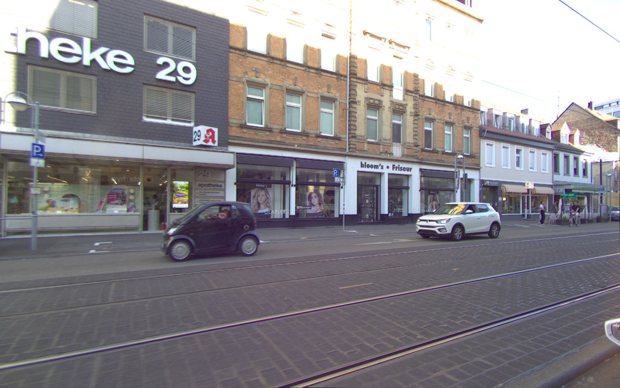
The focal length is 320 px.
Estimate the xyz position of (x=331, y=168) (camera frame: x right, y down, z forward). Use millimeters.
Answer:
(949, -1349, 16218)

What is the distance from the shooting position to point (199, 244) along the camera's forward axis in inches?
332

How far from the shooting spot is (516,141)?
98.2 feet

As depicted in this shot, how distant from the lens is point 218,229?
8.58m

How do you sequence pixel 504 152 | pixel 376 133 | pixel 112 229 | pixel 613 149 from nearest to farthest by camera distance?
pixel 112 229, pixel 376 133, pixel 504 152, pixel 613 149

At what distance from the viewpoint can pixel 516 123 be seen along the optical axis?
31.6 metres

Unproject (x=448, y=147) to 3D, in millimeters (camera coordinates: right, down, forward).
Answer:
(10740, -3732, 25134)

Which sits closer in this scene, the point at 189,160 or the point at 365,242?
the point at 365,242

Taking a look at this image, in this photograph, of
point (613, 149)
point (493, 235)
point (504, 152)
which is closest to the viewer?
point (493, 235)

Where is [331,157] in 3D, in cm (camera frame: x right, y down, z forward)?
(117, -227, 1935)

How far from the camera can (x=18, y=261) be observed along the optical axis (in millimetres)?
8097

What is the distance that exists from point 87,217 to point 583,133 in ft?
190

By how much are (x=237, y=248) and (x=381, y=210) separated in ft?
45.8

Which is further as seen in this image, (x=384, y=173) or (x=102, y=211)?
(x=384, y=173)

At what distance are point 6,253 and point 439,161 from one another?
23.9m

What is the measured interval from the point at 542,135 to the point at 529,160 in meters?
3.81

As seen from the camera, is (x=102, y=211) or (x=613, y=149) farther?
(x=613, y=149)

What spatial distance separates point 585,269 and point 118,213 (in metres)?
15.8

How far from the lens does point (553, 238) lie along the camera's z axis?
39.3 feet

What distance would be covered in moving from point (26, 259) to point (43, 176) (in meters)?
11.6

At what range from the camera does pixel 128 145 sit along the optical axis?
41.1 ft

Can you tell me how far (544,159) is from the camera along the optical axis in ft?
107

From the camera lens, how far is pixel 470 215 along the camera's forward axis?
13623mm
